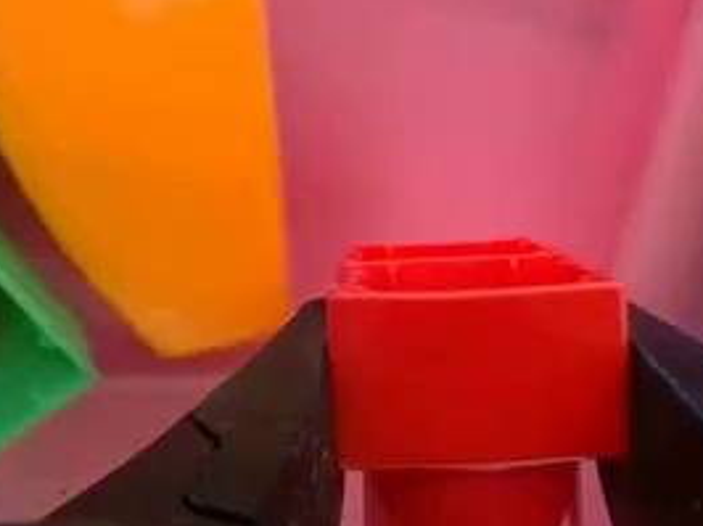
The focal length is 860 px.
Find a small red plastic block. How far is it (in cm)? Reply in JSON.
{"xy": [477, 329], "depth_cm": 8.7}
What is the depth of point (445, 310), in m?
0.09
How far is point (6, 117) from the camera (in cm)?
8.7
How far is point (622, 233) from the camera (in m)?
0.20
